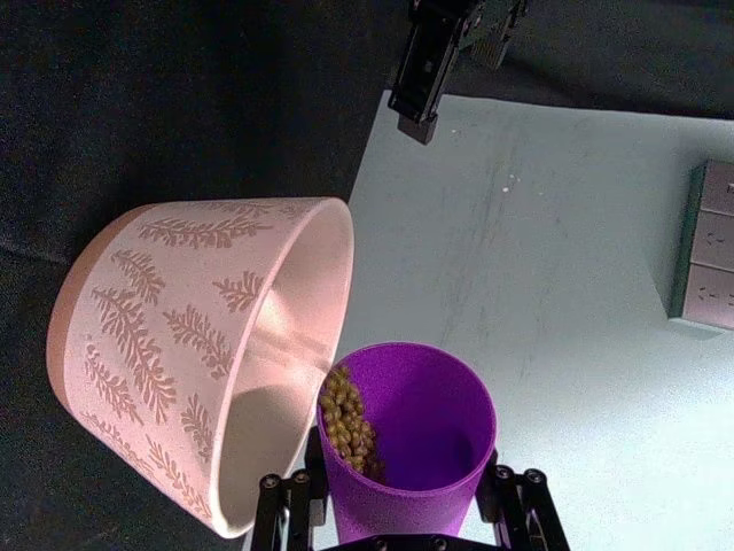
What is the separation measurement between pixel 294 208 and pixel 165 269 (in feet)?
0.150

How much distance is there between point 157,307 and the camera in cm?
13.7

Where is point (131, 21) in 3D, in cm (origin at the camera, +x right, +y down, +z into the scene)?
(-8.1, -8.8, 15.4)

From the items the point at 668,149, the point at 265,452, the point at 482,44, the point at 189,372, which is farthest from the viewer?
the point at 668,149

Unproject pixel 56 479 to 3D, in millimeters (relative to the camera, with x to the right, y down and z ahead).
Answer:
(-125, 82, 180)

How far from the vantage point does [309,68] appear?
309 mm

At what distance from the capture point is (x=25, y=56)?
12.3cm

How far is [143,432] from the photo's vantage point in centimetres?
13.8

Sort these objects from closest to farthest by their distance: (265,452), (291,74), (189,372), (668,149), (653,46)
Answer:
(189,372)
(265,452)
(291,74)
(653,46)
(668,149)

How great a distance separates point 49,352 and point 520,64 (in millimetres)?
760

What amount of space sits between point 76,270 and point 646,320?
31.01 inches

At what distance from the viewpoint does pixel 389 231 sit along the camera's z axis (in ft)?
2.618

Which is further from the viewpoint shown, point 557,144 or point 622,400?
point 557,144

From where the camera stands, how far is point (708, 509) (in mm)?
657

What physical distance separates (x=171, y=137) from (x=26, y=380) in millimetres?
107

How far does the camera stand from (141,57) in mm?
163

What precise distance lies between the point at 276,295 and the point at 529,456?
2.016 ft

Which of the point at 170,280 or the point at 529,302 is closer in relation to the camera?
the point at 170,280

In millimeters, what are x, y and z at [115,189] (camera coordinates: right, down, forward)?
(-94, -32, 168)

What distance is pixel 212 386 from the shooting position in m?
0.124

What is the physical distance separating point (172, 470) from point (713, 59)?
0.864m

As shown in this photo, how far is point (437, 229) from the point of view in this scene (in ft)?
2.581
